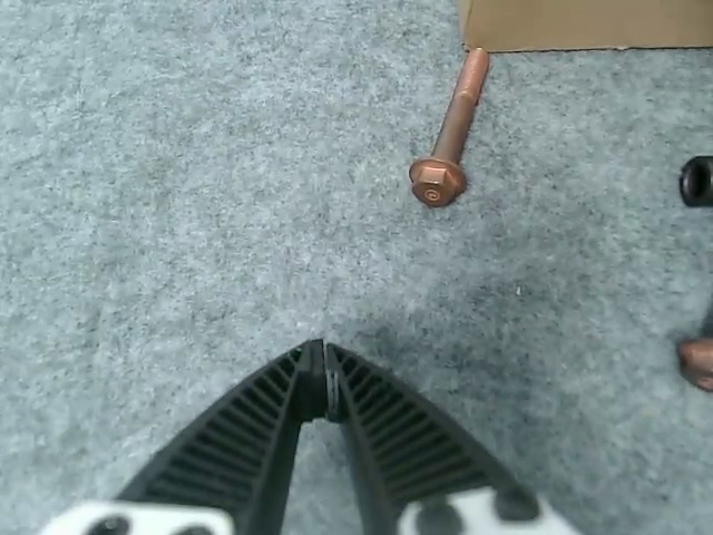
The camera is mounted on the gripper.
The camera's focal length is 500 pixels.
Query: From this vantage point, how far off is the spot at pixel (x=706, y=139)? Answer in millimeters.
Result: 197 millimeters
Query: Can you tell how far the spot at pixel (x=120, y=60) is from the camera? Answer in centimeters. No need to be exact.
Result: 22 centimeters
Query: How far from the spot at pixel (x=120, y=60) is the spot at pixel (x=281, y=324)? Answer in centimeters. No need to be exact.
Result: 14 centimeters
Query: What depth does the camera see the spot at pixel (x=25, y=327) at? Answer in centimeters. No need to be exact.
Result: 18 centimeters
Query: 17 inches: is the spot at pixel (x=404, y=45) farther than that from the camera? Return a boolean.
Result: false
